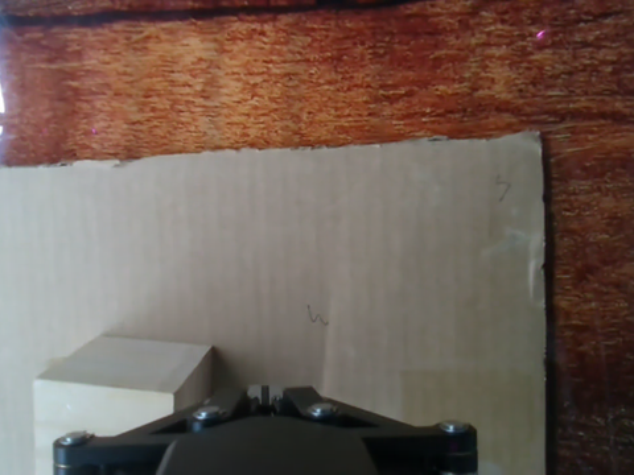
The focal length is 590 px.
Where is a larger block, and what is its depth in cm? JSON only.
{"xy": [127, 380], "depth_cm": 24.7}
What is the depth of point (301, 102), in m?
0.278
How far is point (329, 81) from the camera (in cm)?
27.5
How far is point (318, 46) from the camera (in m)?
0.274
